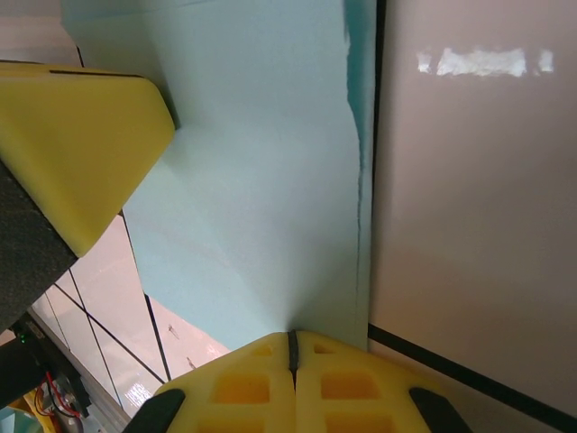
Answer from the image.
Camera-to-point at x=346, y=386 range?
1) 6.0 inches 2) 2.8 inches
2) 2.8 inches
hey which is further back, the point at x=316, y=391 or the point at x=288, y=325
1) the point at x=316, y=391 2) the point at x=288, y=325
2) the point at x=288, y=325
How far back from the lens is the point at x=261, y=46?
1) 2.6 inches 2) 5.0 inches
1) 2.6 inches
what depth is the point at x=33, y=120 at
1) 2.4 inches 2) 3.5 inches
1) 2.4 inches
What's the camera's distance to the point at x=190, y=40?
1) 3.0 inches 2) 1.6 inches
1) 3.0 inches
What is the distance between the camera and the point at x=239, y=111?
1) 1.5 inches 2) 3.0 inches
2) 3.0 inches
